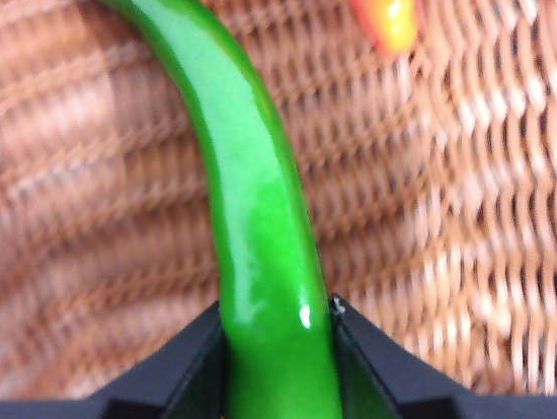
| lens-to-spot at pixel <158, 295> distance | 0.146 metres |
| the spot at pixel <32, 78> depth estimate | 0.142 metres |
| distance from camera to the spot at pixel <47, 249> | 0.144 metres |
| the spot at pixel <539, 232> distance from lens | 0.129 metres |
